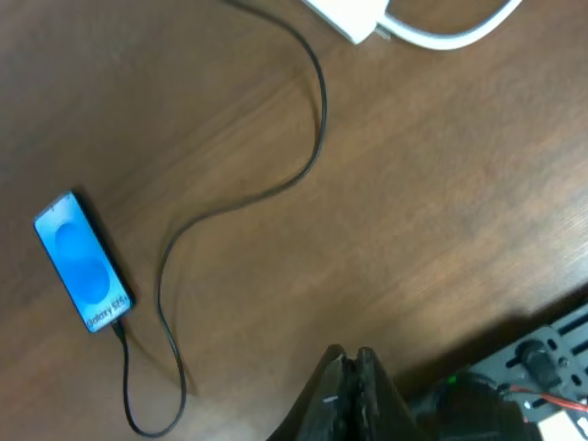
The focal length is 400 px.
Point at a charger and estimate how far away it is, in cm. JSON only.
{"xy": [348, 17], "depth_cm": 37.2}
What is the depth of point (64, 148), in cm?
47.7
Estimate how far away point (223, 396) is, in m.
0.432
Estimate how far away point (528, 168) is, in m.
0.363
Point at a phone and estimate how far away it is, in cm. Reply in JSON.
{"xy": [72, 244], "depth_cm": 46.4}
